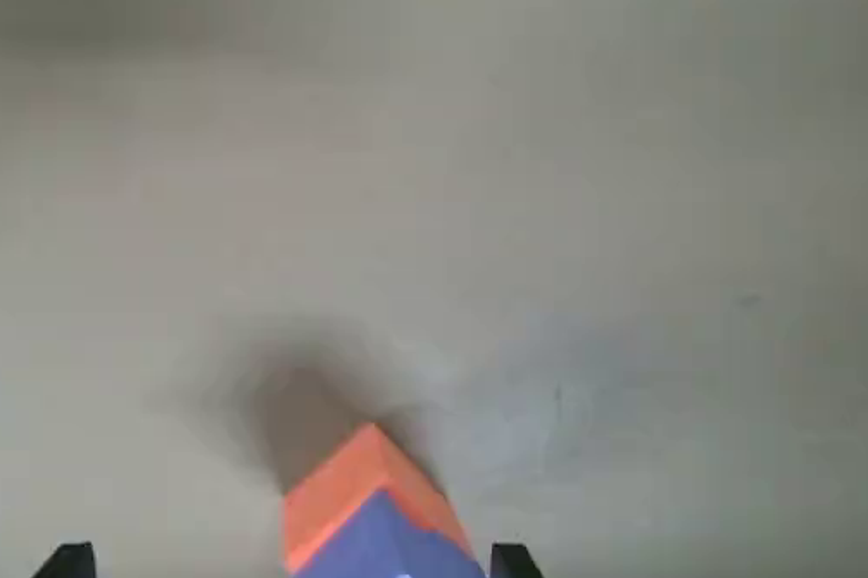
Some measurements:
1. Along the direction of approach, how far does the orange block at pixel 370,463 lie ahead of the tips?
approx. 13.2 centimetres
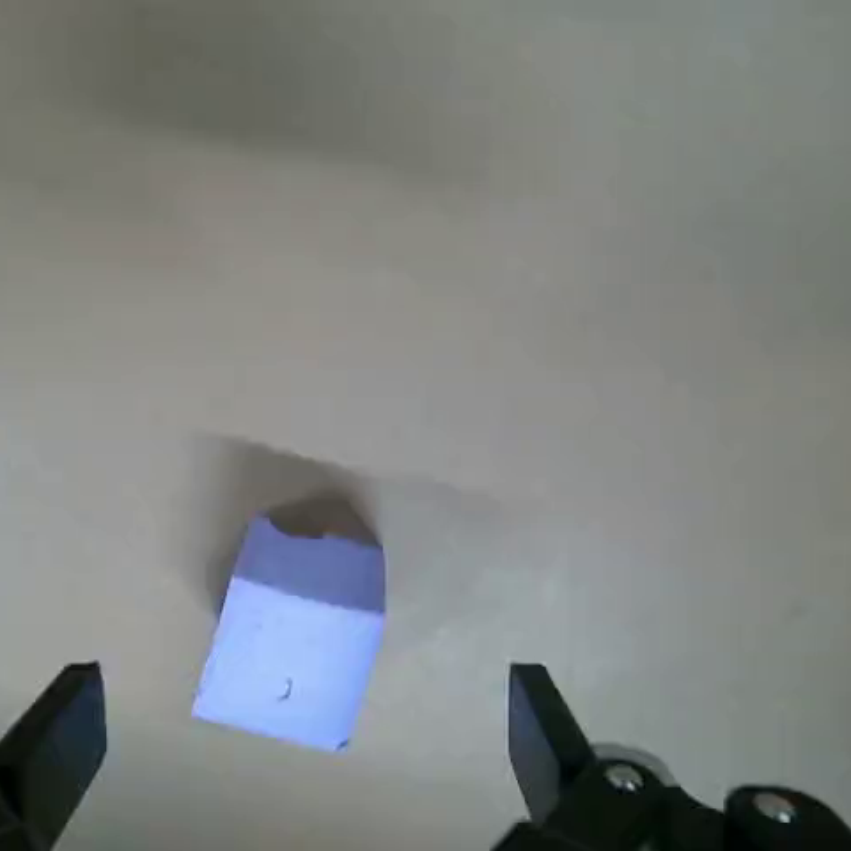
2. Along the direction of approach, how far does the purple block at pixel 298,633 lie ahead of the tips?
approx. 7.4 centimetres
